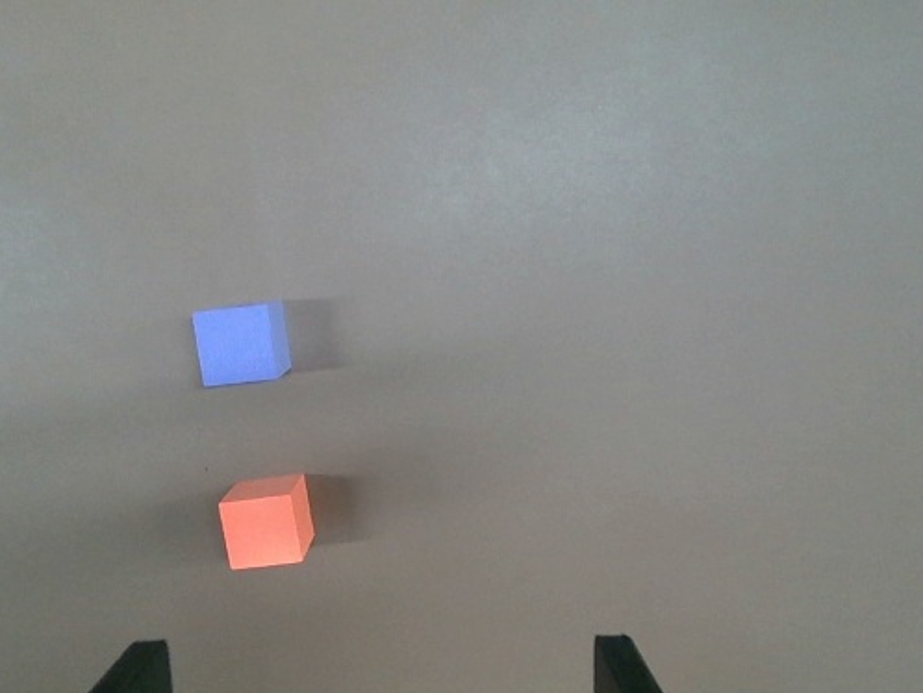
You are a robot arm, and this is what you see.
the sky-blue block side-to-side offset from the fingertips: Left by 0.132 meters
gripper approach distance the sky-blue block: 0.409 meters
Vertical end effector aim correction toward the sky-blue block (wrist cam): Up
